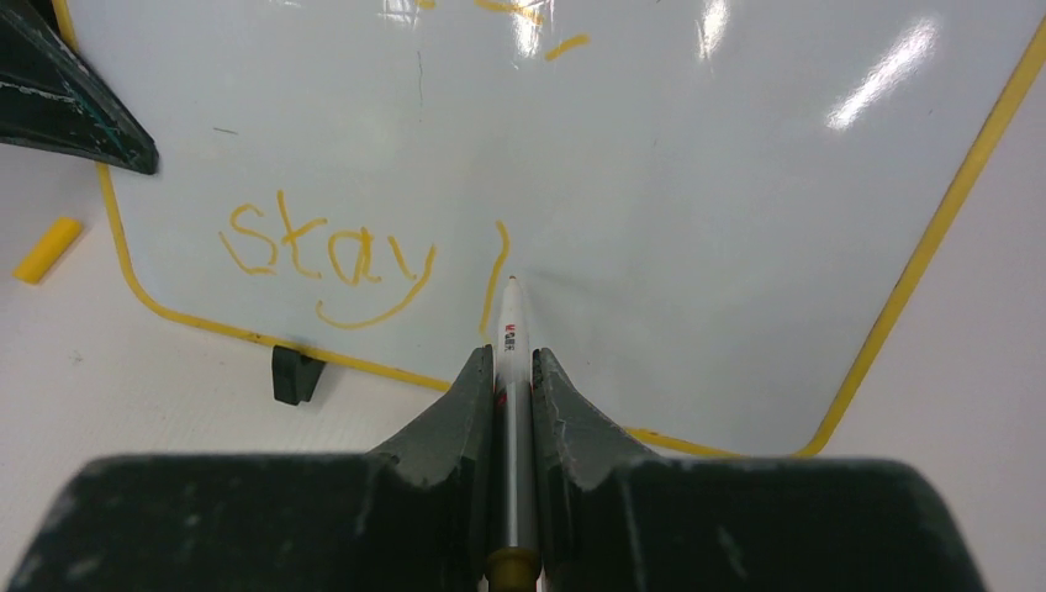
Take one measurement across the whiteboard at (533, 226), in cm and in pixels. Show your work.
True size ≈ 36.1 cm
Edge pixels: (115, 226), (925, 226)
Size in the image = 925 - 115 = 810 px
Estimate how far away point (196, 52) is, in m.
0.219
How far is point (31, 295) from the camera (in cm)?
30.2
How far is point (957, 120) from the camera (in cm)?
17.5
